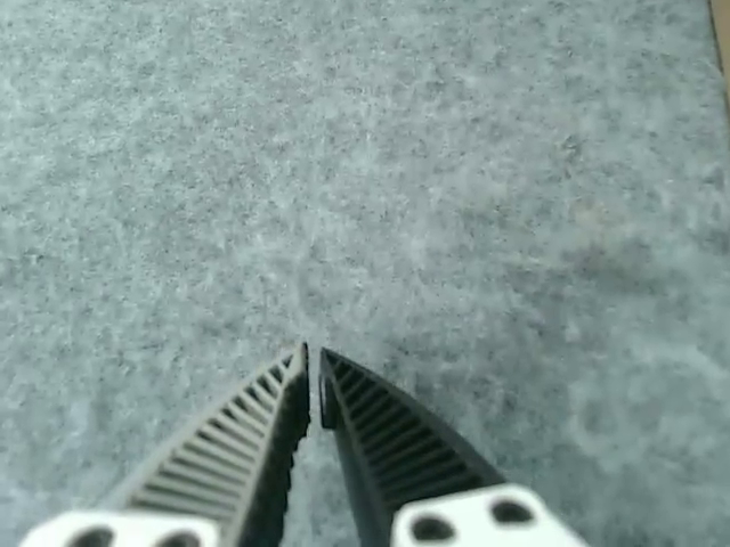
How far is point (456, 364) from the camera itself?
0.532ft

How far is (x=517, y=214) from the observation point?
18.1 centimetres

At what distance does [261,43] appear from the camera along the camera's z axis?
0.221 metres

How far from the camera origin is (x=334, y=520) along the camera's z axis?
0.490 ft

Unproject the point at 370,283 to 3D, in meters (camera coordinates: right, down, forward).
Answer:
(0.003, 0.003, 0.174)

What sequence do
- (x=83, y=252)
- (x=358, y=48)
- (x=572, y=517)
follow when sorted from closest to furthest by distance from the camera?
(x=572, y=517), (x=83, y=252), (x=358, y=48)

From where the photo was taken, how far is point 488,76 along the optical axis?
0.675 feet

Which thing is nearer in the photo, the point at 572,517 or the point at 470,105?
the point at 572,517

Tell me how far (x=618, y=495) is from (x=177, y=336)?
14.2 centimetres

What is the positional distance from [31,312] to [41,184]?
0.177 ft

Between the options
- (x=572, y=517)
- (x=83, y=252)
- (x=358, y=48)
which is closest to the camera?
(x=572, y=517)

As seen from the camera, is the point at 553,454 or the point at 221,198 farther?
the point at 221,198

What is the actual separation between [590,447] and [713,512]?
0.036 metres

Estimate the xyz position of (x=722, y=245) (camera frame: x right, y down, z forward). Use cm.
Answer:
(12.0, -1.0, 17.2)

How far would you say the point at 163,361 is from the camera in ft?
0.552

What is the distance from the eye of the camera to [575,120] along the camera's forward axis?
0.195 meters

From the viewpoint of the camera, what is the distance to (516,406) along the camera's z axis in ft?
0.512

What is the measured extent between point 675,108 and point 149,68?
211mm

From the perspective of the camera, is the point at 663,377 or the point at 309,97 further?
the point at 309,97

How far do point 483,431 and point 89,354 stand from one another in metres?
0.129

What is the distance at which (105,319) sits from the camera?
0.175 meters

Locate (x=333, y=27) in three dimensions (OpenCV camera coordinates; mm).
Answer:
(-12, -106, 222)

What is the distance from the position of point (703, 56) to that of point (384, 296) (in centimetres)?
16.2
